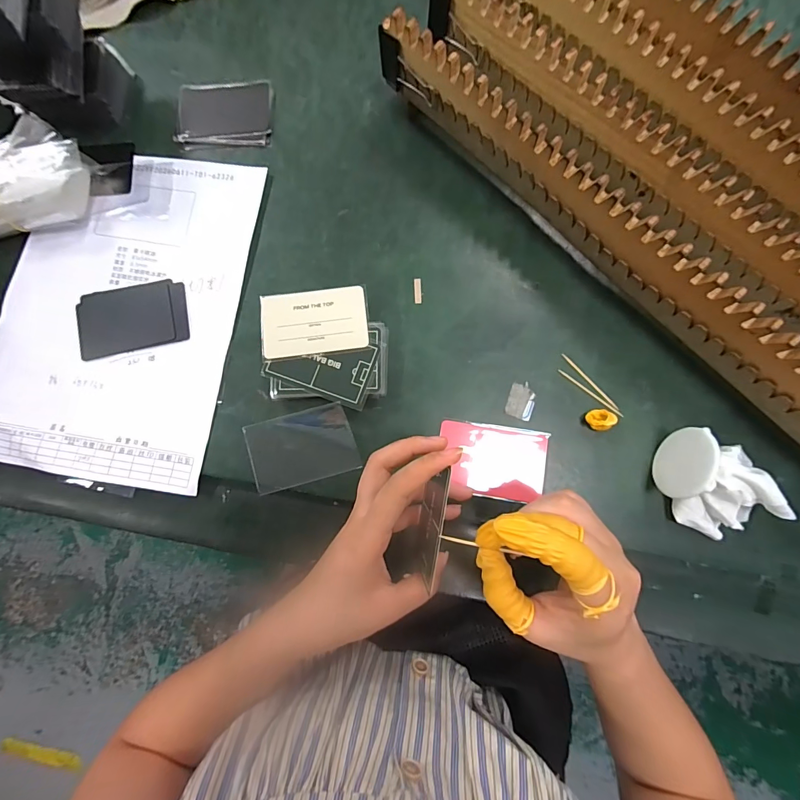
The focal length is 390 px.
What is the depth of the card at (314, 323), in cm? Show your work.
Endpoints: (260, 329), (367, 317)
Actual size ~ 8.7 cm
Size in pixels = sqrt((367 - 260)**2 + (329 - 317)**2) = 108 px
Depth = focal length * actual size / size in pixels = 390 * 8.7 / 108 = 31.4 cm
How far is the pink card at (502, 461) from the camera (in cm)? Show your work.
Endpoints: (440, 435), (547, 451)
Actual size ~ 8.7 cm
Size in pixels = sqrt((547 - 440)**2 + (451 - 435)**2) = 108 px
Depth = focal length * actual size / size in pixels = 390 * 8.7 / 108 = 31.4 cm
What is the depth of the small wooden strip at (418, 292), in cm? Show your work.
Endpoints: (417, 277), (418, 304)
Actual size ~ 2.3 cm
Size in pixels = sqrt((418 - 417)**2 + (304 - 277)**2) = 27 px
Depth = focal length * actual size / size in pixels = 390 * 2.3 / 27 = 33.2 cm
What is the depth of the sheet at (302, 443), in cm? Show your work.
Endpoints: (249, 461), (352, 433)
Actual size ~ 8.6 cm
Size in pixels = sqrt((352 - 249)**2 + (461 - 433)**2) = 107 px
Depth = focal length * actual size / size in pixels = 390 * 8.6 / 107 = 31.3 cm
